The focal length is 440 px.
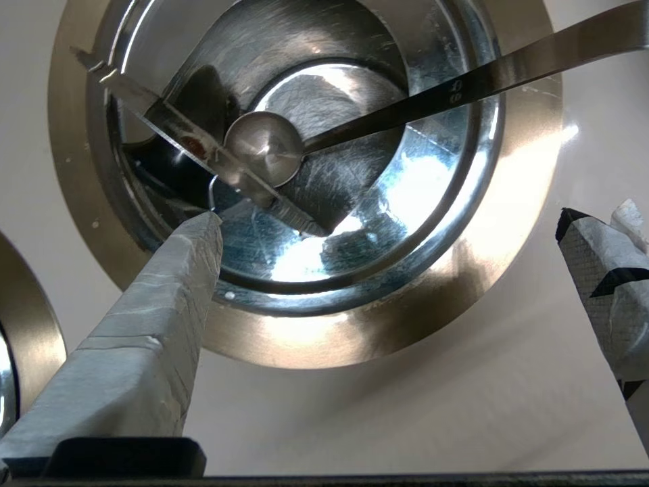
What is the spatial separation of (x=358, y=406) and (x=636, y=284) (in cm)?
20.5

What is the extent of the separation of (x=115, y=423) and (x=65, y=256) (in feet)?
0.905

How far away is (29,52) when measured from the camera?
0.988ft

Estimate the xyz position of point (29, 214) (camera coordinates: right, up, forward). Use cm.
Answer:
(-19.8, 1.9, 30.7)

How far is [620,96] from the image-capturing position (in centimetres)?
23.9

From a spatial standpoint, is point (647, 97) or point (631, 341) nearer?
point (631, 341)

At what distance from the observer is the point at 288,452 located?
26.6 centimetres

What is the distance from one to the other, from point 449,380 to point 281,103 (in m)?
0.194

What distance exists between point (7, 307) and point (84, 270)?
0.053 metres

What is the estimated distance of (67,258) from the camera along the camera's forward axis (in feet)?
0.989

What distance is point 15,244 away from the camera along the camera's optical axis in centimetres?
30.8

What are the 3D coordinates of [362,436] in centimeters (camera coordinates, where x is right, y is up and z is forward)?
(2.3, -11.7, 26.1)

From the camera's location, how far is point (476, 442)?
9.96 inches

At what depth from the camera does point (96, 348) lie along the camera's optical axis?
0.078m

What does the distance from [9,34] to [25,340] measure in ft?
0.661

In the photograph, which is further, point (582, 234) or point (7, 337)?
point (7, 337)

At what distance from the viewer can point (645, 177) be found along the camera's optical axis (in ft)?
0.785

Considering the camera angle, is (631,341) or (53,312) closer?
(631,341)

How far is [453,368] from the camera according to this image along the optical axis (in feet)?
0.839

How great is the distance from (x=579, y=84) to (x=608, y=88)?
0.68 inches

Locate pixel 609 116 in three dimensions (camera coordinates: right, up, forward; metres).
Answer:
(0.166, 0.074, 0.240)
